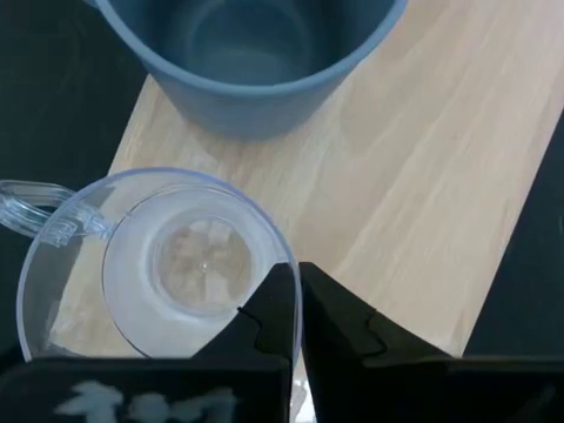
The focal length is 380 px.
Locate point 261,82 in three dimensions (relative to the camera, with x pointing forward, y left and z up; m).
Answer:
(0.184, 0.010, 0.062)

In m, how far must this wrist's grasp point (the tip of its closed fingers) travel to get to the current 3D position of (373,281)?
0.092

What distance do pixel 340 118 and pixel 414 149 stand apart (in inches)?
1.57

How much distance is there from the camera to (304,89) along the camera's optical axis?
0.315 feet

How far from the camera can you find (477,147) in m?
0.196

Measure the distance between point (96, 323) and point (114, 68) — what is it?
0.467ft

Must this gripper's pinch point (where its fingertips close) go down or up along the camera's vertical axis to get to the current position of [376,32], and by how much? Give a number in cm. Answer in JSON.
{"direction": "up", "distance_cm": 6.4}

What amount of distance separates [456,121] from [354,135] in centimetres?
5.2

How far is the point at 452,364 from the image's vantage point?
1.43 inches

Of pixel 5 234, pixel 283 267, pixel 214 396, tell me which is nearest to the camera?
pixel 214 396

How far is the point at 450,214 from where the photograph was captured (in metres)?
0.195

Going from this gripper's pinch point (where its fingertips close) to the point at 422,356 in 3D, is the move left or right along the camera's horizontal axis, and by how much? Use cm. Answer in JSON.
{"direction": "right", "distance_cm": 1.8}

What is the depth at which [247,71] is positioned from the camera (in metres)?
0.183

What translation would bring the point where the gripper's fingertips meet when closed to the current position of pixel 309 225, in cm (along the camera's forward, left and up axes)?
(7.7, -1.0, 1.2)

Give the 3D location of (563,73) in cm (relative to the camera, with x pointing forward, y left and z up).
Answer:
(20.1, -14.2, 7.0)

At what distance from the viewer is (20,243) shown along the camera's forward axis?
20.8 centimetres

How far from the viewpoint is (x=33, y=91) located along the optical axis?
210 mm

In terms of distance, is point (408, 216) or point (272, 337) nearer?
point (272, 337)

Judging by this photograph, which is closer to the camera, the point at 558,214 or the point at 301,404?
the point at 301,404

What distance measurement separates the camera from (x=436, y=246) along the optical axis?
19.4 cm

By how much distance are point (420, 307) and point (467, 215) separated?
0.168 ft

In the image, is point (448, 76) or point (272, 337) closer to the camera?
point (272, 337)

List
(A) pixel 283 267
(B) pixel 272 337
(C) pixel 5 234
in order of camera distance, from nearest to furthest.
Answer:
(B) pixel 272 337 → (A) pixel 283 267 → (C) pixel 5 234

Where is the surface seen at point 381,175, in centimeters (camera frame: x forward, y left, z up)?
(19.1, -4.8, 1.8)

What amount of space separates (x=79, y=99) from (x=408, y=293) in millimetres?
210

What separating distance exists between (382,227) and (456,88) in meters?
0.079

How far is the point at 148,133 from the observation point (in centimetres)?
18.0
